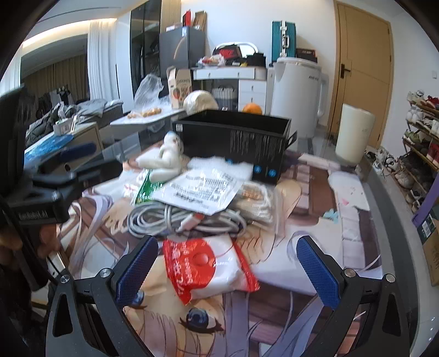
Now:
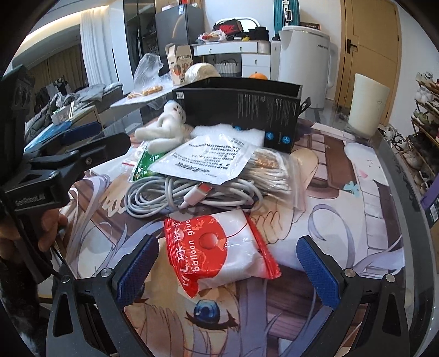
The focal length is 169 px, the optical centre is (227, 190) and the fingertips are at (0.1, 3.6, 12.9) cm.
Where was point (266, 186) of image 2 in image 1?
[250, 216]
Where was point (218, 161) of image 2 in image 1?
[210, 194]
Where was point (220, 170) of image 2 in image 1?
[211, 202]
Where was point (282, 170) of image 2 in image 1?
[265, 201]
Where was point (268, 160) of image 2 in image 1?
[254, 192]
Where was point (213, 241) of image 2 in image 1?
[204, 260]
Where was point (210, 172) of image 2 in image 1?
[203, 203]
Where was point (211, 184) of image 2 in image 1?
[204, 214]
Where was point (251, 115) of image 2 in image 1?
[241, 150]
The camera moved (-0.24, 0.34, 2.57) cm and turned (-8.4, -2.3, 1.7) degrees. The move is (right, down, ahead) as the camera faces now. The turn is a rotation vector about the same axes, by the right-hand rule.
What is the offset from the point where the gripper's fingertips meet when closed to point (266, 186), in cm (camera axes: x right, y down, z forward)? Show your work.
In image 1: (250, 216)
Lens distortion: small
Without the rotation = (250, 216) rotated by (8.4, 2.3, -1.7) degrees = (257, 190)
Parallax in x = 257 - 266 = -9 px, too small to triangulate
Estimated depth ≈ 14.0 cm
Right of the camera = (x - centre x) * depth / focal length = (266 - 227) * 14.0 / 169 = 3.2 cm
Down from the camera = (y - centre y) * depth / focal length = (186 - 190) * 14.0 / 169 = -0.3 cm
Offset = (right, down, depth) - fingertips = (3.2, -0.3, 14.0) - (0.1, 3.6, 12.9) = (3.1, -3.9, 1.1) cm
Between the fingers? no
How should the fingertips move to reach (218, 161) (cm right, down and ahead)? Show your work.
In image 1: (210, 194)
Lens distortion: small
Without the rotation = (210, 194) rotated by (8.4, 2.3, -1.7) degrees = (217, 170)
Parallax in y = 170 - 161 = 9 px, too small to triangulate
Estimated depth ≈ 13.0 cm
Right of the camera = (x - centre x) * depth / focal length = (218 - 227) * 13.0 / 169 = -0.7 cm
Down from the camera = (y - centre y) * depth / focal length = (161 - 190) * 13.0 / 169 = -2.2 cm
Offset = (right, down, depth) - fingertips = (-0.7, -2.2, 13.0) - (0.1, 3.6, 12.9) = (-0.8, -5.8, 0.1) cm
Between the fingers? no
